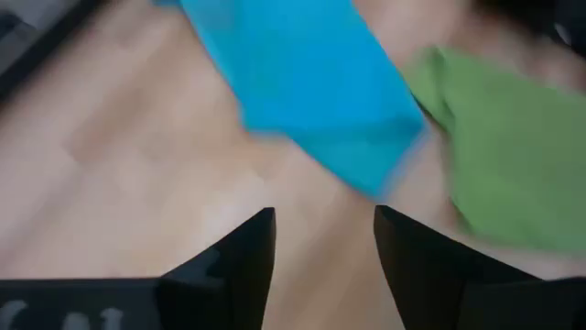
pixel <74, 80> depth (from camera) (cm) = 30.0
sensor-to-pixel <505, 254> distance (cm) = 28.4
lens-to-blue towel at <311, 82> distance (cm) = 30.7
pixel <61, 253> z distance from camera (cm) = 26.8
